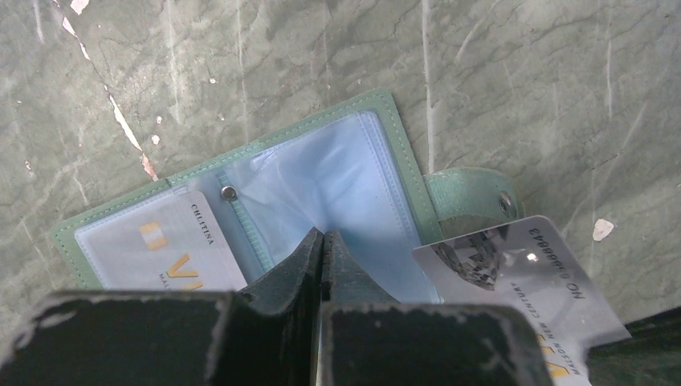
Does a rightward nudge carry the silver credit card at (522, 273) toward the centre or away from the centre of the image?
Away from the centre
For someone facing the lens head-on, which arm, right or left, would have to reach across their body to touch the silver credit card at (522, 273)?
Right
